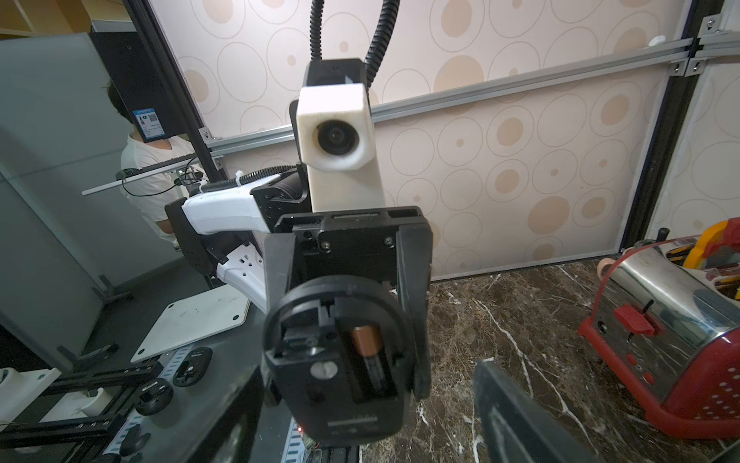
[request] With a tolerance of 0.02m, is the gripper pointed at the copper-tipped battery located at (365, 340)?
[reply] yes
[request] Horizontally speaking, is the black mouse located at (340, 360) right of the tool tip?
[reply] no
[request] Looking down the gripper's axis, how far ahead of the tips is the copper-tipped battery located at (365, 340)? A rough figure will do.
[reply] For the fingertips to be even with the copper-tipped battery located at (365, 340), the arm must advance 1cm.
